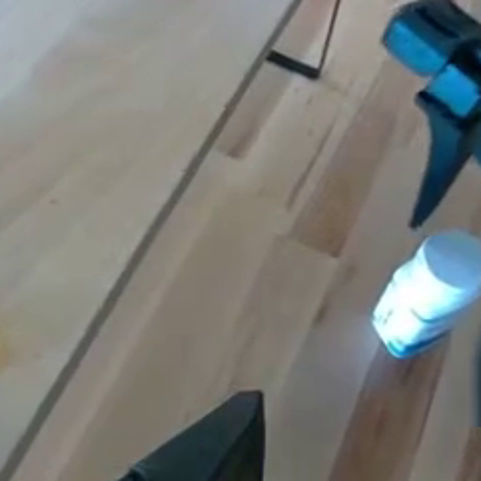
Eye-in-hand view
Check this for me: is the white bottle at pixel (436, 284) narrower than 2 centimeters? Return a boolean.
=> False
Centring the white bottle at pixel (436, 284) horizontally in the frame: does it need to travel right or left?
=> Left
